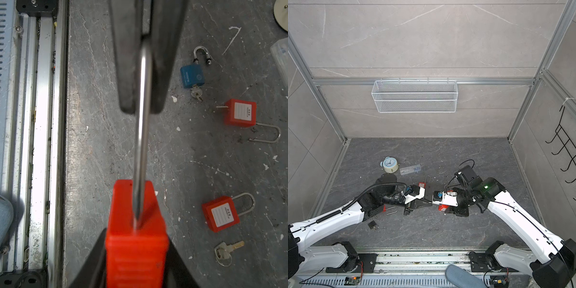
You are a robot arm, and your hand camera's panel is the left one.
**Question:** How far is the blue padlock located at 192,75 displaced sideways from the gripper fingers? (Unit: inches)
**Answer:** right 4.2

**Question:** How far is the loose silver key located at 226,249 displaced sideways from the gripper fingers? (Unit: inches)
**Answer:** right 6.2

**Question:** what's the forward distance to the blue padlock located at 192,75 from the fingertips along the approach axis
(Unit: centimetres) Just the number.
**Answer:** 24.6

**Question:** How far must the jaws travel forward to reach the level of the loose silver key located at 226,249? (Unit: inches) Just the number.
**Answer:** 4.0

